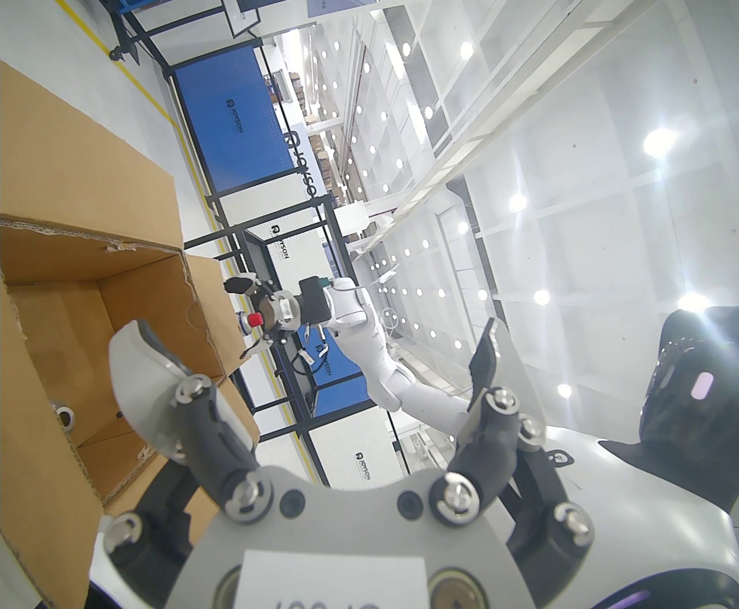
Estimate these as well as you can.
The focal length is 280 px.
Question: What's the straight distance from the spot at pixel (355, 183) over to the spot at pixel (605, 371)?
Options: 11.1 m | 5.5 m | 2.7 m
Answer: 5.5 m

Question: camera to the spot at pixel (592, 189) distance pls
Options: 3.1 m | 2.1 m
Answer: 3.1 m

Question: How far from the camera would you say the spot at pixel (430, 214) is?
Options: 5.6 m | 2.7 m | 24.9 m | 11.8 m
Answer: 5.6 m

